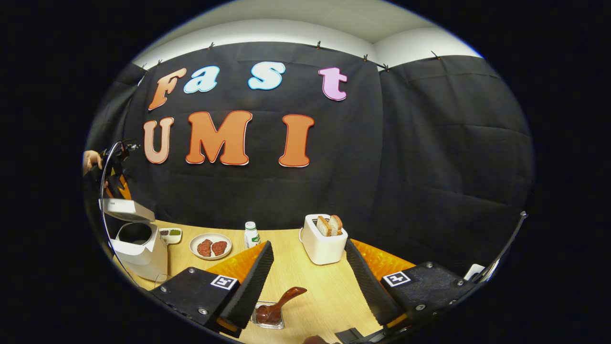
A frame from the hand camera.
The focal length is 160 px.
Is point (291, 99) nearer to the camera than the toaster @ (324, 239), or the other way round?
toaster @ (324, 239)

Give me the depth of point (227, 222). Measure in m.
0.745

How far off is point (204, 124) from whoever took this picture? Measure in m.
0.609

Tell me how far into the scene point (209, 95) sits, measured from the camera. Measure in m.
0.576

